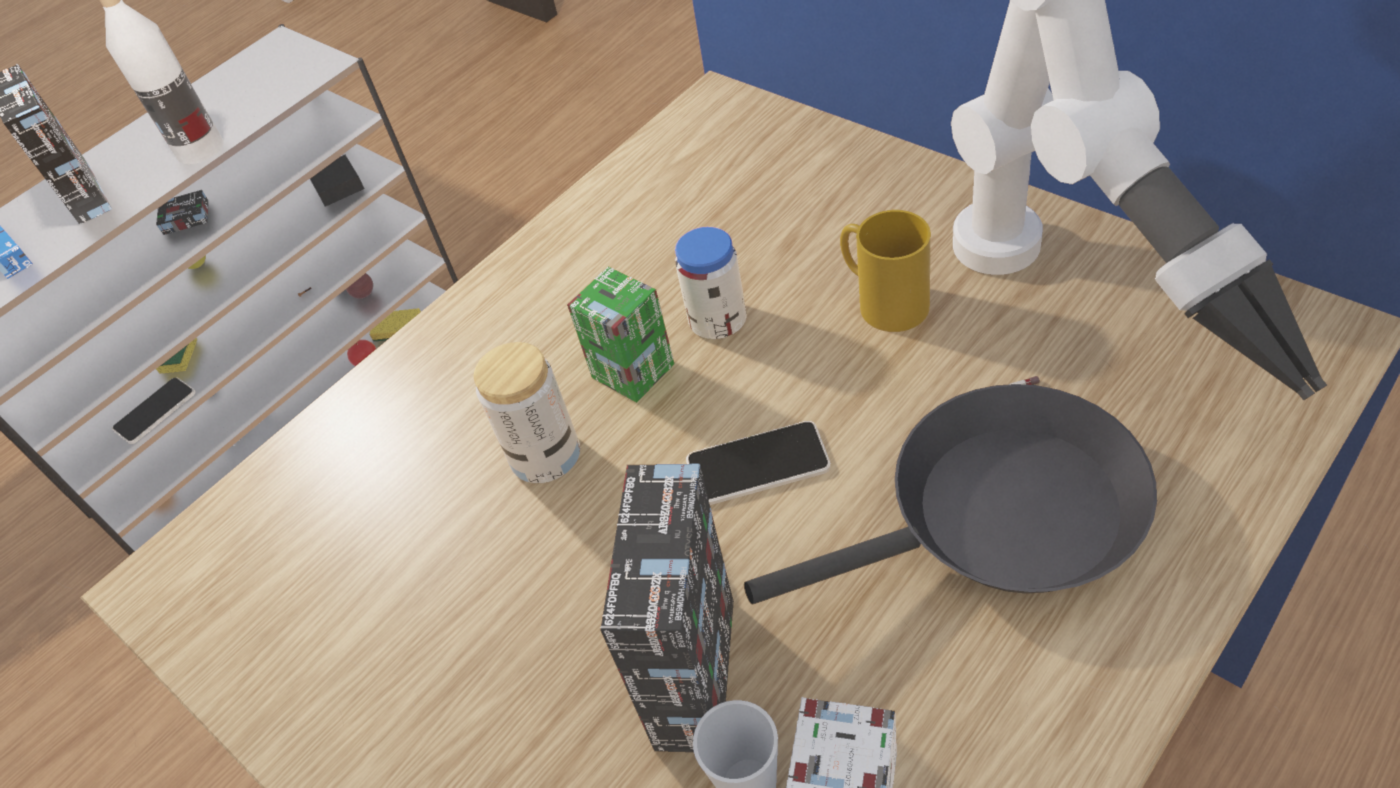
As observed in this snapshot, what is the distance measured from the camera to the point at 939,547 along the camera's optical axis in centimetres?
108.0

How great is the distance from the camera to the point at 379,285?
100.08 inches

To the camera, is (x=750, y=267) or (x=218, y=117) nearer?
(x=750, y=267)

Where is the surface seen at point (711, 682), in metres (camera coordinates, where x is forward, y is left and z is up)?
(0.939, -0.010, -0.241)

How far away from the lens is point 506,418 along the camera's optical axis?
1115 millimetres

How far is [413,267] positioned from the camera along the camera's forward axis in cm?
256.5

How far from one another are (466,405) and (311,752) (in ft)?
1.368

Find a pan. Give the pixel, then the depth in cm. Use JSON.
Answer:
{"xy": [1007, 495], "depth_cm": 110.6}

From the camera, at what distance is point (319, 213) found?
2306mm

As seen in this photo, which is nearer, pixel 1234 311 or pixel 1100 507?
pixel 1234 311

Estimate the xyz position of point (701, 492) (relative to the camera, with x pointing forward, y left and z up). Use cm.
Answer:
(91.4, -0.1, -8.0)

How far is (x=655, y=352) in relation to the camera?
4.084ft

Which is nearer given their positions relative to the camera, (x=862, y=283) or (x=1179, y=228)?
(x=1179, y=228)

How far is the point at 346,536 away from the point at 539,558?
0.725ft

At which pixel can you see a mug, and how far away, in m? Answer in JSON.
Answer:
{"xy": [891, 280], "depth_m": 1.209}

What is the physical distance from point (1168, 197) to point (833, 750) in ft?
1.833

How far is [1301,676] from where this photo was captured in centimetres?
181.8

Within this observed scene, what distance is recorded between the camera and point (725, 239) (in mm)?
1231

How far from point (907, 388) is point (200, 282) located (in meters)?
1.588
